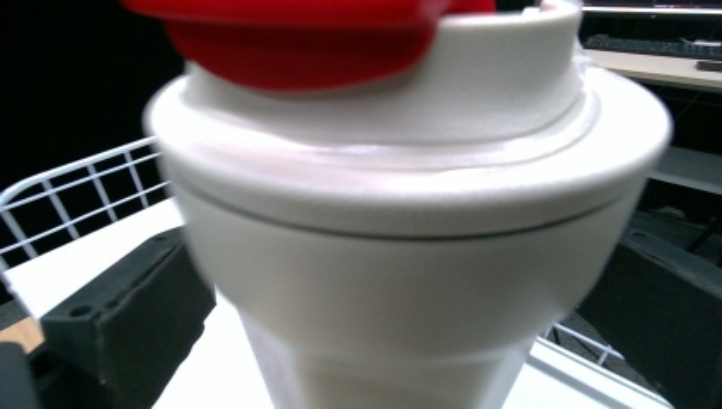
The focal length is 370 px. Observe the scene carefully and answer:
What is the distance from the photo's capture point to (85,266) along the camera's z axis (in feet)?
0.773

